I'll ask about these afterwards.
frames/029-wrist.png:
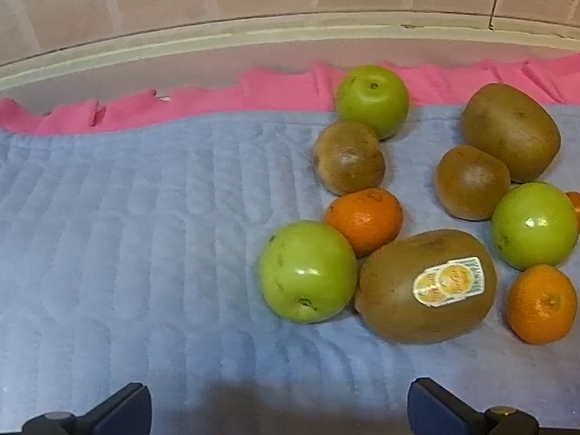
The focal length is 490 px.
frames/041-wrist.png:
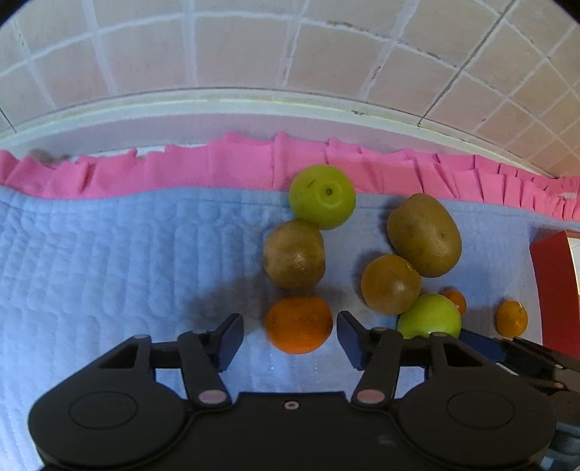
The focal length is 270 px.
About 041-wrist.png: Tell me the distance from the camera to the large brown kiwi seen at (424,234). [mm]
176
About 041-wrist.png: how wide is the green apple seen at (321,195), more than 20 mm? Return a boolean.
true
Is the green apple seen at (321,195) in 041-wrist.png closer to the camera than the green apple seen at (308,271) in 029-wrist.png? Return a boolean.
true
